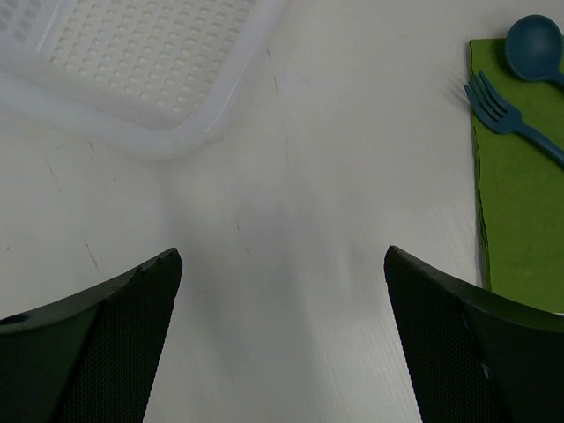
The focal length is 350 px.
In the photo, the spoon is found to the right of the gripper.
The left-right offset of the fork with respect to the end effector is 0.152 meters right.
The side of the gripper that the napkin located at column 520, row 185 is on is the right.
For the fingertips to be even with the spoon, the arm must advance 0.154 meters.
